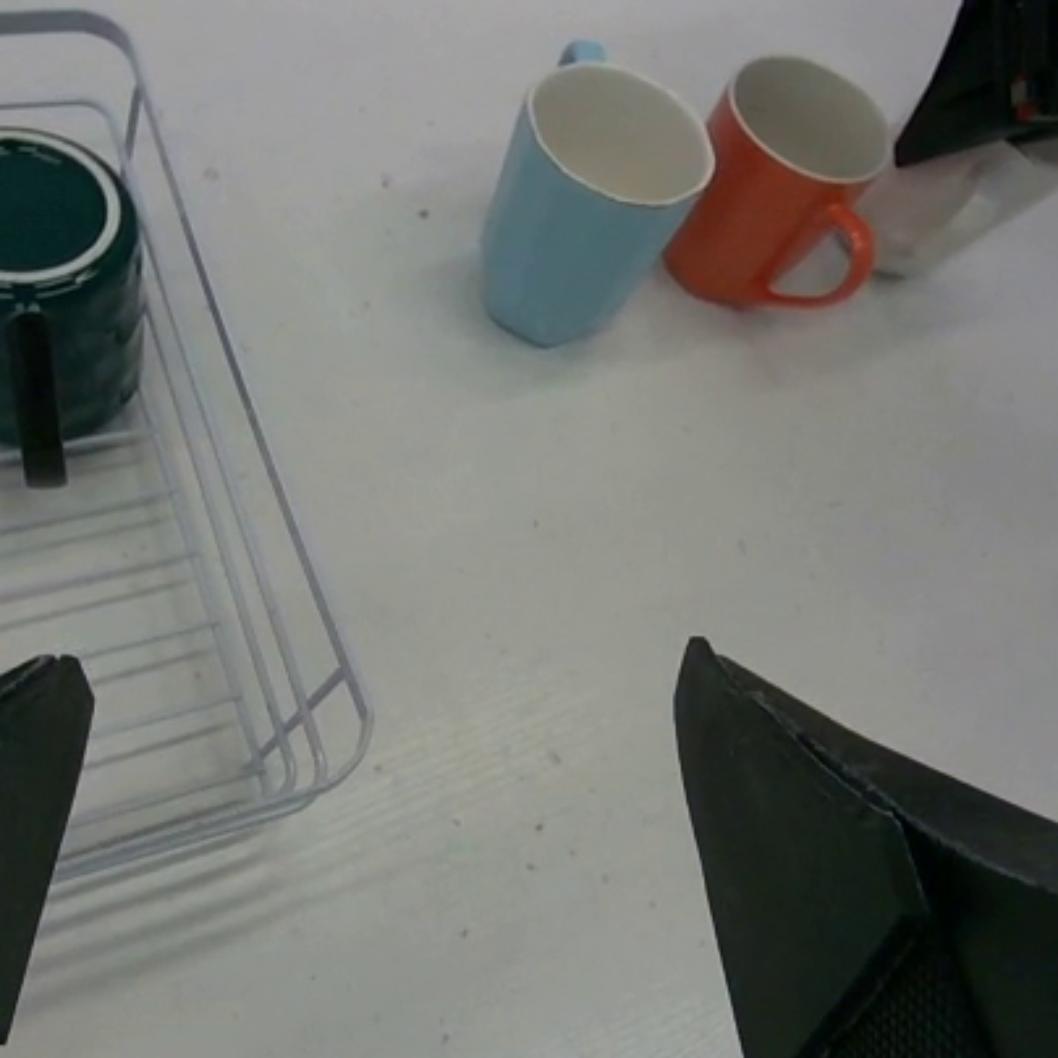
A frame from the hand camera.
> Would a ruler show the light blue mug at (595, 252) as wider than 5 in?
no
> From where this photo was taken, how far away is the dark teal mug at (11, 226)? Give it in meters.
0.34 m
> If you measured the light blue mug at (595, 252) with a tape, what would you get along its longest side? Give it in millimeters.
123 mm
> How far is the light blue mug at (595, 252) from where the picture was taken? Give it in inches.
17 in
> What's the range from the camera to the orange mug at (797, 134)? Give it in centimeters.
51 cm
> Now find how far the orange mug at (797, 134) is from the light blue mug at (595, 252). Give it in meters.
0.16 m
